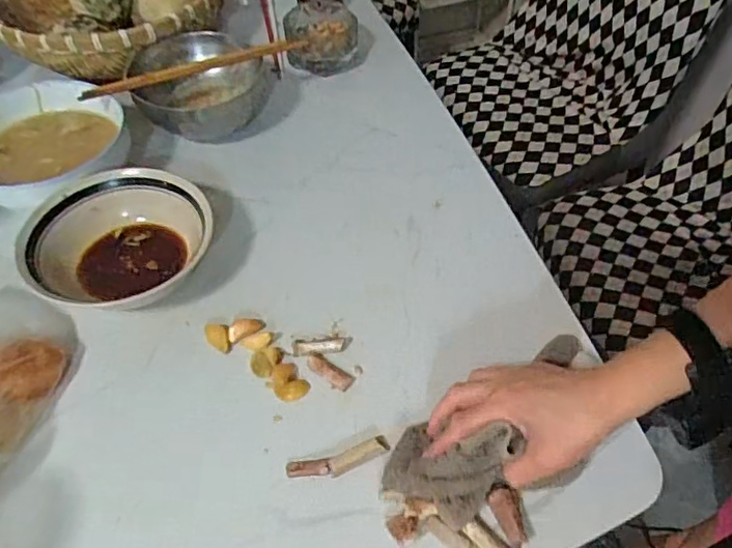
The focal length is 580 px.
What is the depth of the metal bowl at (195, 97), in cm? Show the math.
Edges: (127, 74), (274, 74)
Real size ≈ 17.5 cm
Size in pixels = 274 - 127 = 147 px
Depth = focal length · real size / size in pixels = 580 · 17.5 / 147 = 69.0 cm
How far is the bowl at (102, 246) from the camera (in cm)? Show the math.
Edges: (16, 241), (212, 239)
Real size ≈ 19.0 cm
Size in pixels = √((212 - 16)² + (241 - 239)²) = 196 px
Depth = focal length · real size / size in pixels = 580 · 19.0 / 196 = 56.2 cm
